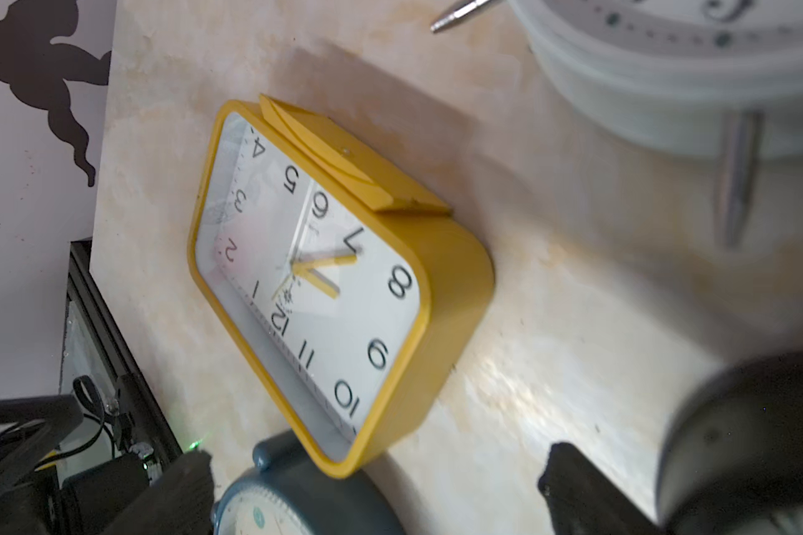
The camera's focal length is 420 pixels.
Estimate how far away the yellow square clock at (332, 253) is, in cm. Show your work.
Real size ~ 15.1 cm
Endpoints: (232, 101), (431, 404)
Apparent size = sqrt((431 - 232)**2 + (404 - 101)**2) = 363 px
Distance = focal length * real size / apparent size = 420 * 15.1 / 363 = 17.5 cm
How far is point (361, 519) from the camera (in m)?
0.180
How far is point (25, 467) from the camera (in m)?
0.218
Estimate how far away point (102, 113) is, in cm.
49.2
